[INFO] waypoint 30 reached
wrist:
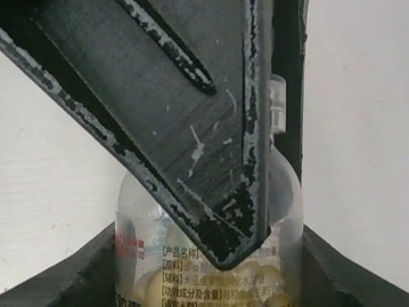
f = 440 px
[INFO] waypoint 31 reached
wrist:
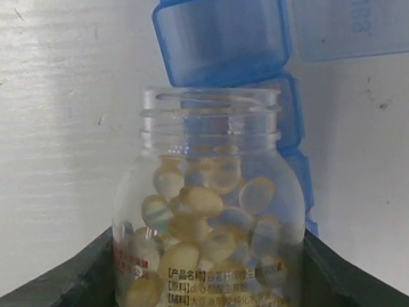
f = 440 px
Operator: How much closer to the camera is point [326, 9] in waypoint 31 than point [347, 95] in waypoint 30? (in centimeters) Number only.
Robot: 23.7
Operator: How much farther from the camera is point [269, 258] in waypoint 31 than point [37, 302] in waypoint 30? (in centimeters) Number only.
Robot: 2.2
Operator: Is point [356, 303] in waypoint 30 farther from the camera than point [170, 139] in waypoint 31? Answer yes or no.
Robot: No.
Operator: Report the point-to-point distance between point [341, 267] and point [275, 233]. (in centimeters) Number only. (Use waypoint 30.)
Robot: 1.7
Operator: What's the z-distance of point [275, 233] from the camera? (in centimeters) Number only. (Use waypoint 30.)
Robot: 10.5
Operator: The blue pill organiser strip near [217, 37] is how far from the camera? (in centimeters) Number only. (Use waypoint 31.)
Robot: 13.5
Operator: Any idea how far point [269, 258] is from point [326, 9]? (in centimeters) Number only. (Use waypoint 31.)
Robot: 7.4
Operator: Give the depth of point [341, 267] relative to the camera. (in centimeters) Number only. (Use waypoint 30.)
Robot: 9.9
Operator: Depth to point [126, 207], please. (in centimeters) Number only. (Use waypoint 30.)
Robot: 11.2
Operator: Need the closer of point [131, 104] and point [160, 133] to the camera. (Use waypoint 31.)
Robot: point [160, 133]
